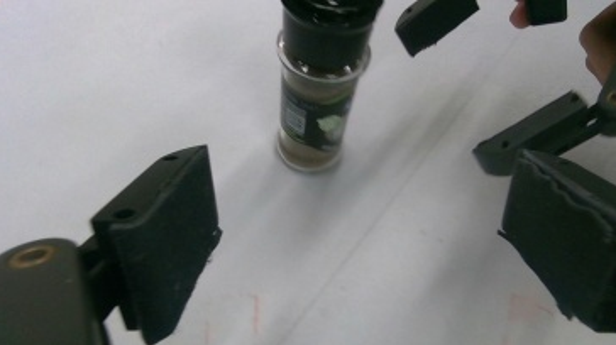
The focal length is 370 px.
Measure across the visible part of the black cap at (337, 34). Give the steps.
Physical size ≈ 3.5 cm
Endpoints: (283, 34), (369, 34)
Size in the image = 369 - 283 = 86 px
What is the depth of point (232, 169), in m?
0.216
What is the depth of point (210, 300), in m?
0.179
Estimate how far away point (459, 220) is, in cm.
22.2
